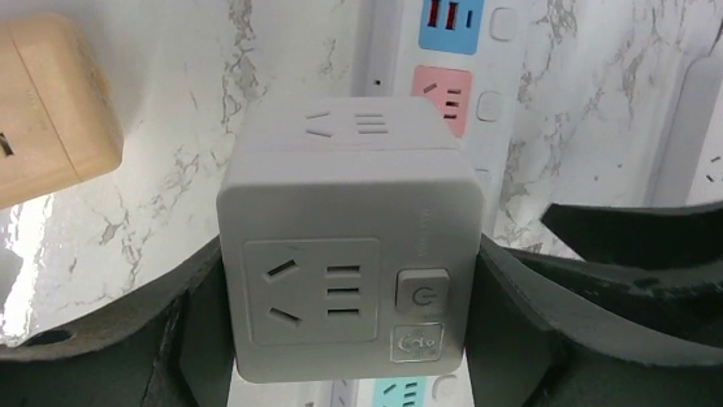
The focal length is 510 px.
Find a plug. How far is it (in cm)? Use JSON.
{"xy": [353, 202], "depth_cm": 10.7}
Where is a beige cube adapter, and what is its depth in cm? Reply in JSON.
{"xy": [26, 120], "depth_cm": 16.3}
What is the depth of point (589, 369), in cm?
6.5
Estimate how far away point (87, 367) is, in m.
0.062
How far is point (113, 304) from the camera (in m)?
0.092
